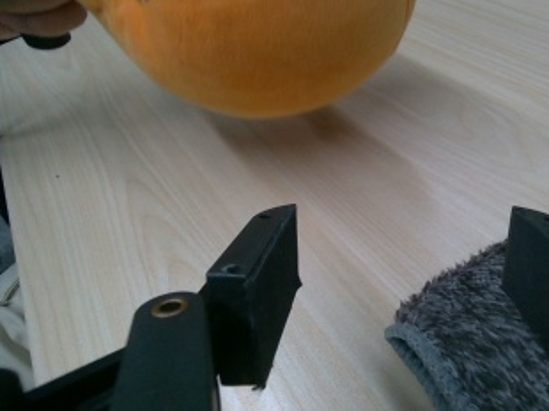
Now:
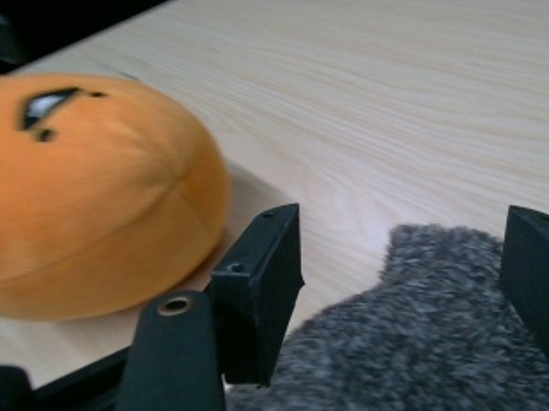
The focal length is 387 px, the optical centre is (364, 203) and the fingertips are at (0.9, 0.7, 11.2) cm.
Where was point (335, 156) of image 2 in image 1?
[492, 87]
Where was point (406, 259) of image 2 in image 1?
out of view
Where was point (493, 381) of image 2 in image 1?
out of view
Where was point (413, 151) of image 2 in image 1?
out of view
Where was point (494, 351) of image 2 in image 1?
out of view
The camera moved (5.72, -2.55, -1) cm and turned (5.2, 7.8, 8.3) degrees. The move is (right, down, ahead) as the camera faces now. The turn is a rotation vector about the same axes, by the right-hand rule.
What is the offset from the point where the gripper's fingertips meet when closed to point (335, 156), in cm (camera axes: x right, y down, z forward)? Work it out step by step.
In image 1: (492, 87)
Lens distortion: small
Without the rotation = (492, 87) rotated by (-5.2, -7.8, -8.3) degrees = (419, 115)
Shift in x = 419 - 335 = 84 px
Pixels from centre = 419 - 364 = 55 px
Depth = (focal length * move right - pixels from centre * move ahead) / shift = (387 * 5.72 - 55 * (-1)) / 84 = (2213.64 - (-55)) / 84 = 2268.64 / 84 = 27.0 cm
Right of the camera = (x - centre x) * depth / focal length = (335 - 364) * 27.0 / 387 = -2.0 cm
Down from the camera = (y - centre y) * depth / focal length = (156 - 203) * 27.0 / 387 = -3.3 cm
Offset = (right, down, depth) - fingertips = (-2.0, -3.3, 27.0) - (0.9, 0.7, 11.2) = (-2.9, -4.0, 15.8) cm
Between the fingers? no
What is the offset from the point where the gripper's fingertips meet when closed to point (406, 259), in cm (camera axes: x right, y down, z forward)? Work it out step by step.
In image 1: out of view, so can't triangulate
Depth: about 17.6 cm
Right of the camera = (x - centre x) * depth / focal length = (406 - 364) * 17.6 / 387 = 1.9 cm
Down from the camera = (y - centre y) * depth / focal length = (259 - 203) * 17.6 / 387 = 2.5 cm
Offset = (right, down, depth) - fingertips = (1.9, 2.5, 17.6) - (0.9, 0.7, 11.2) = (1.0, 1.8, 6.4) cm
Between the fingers? no
